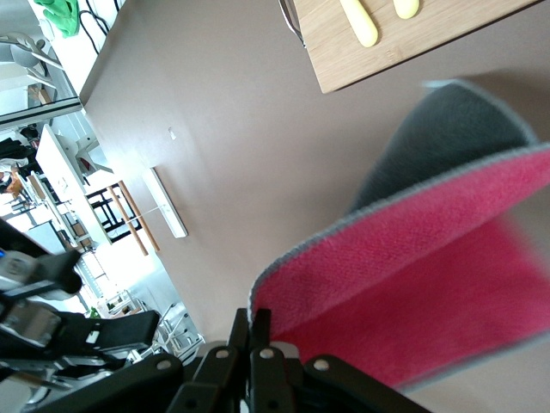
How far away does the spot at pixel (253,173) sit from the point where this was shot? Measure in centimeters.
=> 63.4
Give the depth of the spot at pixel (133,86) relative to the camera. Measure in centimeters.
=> 85.2
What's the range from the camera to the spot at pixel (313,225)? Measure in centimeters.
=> 57.2
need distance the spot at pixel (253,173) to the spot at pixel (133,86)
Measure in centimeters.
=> 46.3
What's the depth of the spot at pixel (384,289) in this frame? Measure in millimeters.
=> 215
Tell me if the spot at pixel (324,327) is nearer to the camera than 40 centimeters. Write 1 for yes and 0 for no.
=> 1
